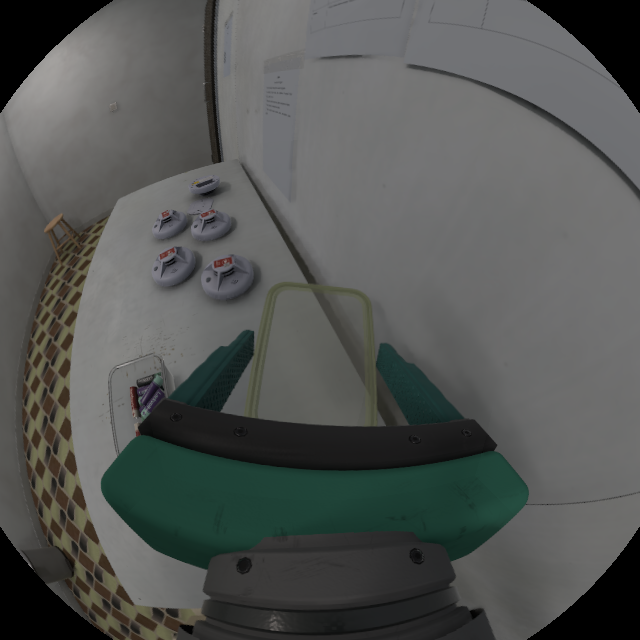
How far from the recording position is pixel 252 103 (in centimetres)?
41.2

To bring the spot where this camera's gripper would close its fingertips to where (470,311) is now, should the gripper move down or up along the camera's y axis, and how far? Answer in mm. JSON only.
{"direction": "up", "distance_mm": 34}

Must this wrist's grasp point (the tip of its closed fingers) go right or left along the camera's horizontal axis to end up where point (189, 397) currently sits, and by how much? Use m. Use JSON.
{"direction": "left", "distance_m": 0.057}

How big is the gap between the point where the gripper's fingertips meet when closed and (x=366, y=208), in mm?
167

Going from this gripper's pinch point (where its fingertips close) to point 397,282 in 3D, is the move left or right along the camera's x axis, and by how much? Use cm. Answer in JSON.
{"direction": "right", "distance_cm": 8.8}

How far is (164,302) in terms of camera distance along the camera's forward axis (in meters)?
0.359

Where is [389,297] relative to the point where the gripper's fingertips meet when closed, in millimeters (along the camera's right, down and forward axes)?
(85, -53, 56)

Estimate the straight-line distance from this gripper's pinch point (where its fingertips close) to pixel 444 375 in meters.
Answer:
0.139

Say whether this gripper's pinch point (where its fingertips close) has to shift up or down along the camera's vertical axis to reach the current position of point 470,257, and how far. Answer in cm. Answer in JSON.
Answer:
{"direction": "up", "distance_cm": 7.5}

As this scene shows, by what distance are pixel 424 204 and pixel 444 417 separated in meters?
0.165

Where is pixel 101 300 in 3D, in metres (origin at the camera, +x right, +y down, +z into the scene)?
(-0.483, -0.043, 0.343)

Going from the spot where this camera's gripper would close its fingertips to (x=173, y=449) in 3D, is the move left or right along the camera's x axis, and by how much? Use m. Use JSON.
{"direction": "left", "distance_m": 0.039}

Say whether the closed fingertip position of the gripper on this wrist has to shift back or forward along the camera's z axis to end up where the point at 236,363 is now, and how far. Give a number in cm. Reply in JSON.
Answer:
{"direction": "back", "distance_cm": 5.7}

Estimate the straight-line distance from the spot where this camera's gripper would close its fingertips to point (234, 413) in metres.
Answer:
0.170

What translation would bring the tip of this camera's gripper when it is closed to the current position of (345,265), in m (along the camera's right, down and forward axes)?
(0.041, -0.107, 0.125)

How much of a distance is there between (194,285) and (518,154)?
1.557 ft

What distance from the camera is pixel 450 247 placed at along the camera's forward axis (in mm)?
160

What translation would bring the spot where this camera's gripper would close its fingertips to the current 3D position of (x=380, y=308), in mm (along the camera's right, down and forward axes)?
(81, -42, 82)

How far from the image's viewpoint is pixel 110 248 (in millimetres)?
426

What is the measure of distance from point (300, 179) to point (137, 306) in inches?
15.39
